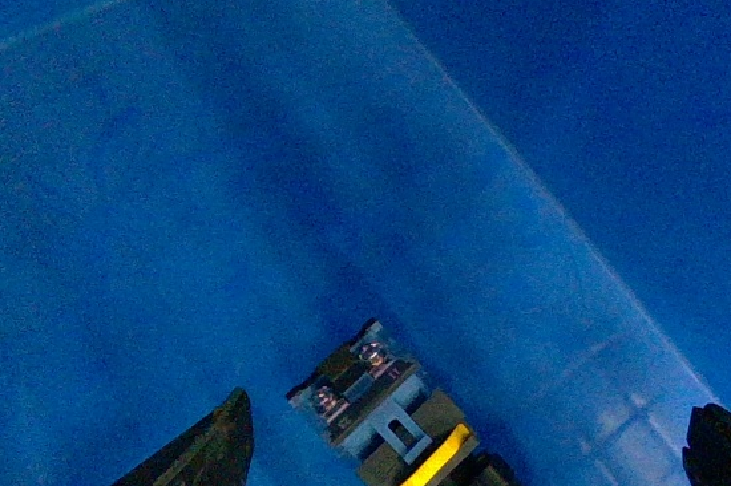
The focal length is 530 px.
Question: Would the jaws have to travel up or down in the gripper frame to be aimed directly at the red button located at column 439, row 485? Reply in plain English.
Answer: It's down in the gripper's frame.

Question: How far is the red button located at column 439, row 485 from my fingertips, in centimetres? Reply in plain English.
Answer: roughly 5.0 cm

